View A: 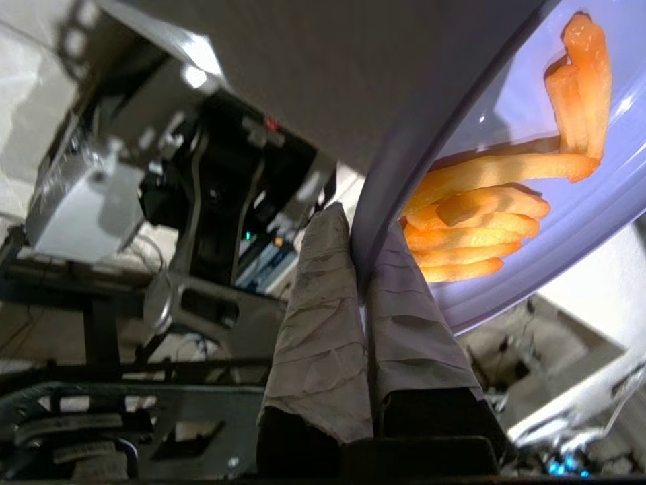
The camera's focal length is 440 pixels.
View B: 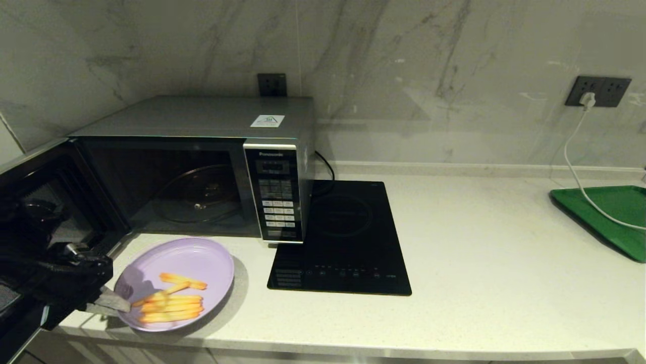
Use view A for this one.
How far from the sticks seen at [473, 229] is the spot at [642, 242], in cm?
About 39.2 centimeters apart.

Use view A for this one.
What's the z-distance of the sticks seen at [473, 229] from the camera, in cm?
About 16.2 centimeters from the camera.

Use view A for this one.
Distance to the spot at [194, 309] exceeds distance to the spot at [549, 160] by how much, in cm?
My estimate is 59.5 centimeters.

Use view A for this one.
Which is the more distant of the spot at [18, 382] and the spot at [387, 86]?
The spot at [18, 382] is further away.

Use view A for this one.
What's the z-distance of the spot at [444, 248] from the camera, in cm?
Close to 16.7 centimeters.

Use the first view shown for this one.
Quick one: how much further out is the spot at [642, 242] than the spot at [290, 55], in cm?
Around 28.3 centimeters deeper.

